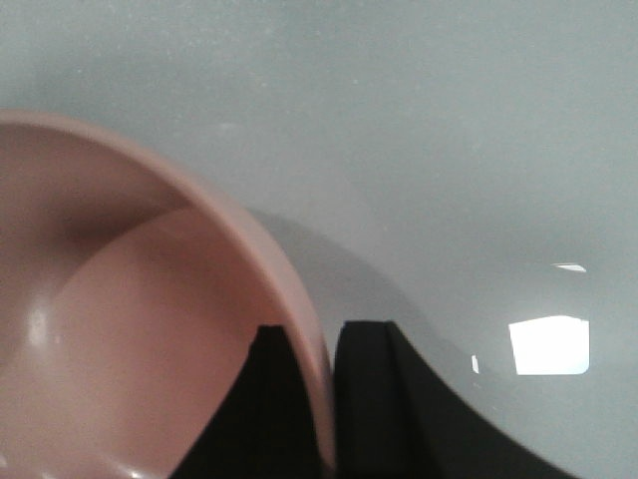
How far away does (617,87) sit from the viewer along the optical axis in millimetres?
131

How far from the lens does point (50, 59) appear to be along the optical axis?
0.16 metres

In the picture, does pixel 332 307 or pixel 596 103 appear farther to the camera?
pixel 332 307

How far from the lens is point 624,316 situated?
5.49 inches

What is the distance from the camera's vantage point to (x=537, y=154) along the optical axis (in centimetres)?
13.8

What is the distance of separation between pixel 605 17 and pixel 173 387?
0.526 ft

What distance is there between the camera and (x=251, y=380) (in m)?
0.09

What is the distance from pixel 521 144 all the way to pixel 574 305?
1.92 inches

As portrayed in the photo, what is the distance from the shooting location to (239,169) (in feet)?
0.51

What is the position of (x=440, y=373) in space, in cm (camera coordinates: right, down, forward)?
(3.8, 4.5, 15.2)

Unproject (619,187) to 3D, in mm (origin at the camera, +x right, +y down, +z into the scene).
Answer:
(82, -11, 135)

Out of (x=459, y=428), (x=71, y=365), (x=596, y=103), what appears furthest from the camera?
(x=71, y=365)

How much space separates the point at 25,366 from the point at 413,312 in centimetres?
11.9

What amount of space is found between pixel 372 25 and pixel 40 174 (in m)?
0.10

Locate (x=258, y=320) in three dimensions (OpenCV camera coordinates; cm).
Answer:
(-1.7, 2.7, 14.5)

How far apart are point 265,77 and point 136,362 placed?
9.6cm

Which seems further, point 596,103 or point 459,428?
point 596,103

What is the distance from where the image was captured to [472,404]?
150mm

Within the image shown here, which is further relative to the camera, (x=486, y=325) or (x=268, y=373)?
(x=486, y=325)

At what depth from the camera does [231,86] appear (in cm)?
15.0

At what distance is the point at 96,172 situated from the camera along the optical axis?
0.420ft

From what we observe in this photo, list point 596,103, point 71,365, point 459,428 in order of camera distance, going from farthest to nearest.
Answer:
point 71,365 → point 596,103 → point 459,428

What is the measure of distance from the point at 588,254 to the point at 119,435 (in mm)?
149
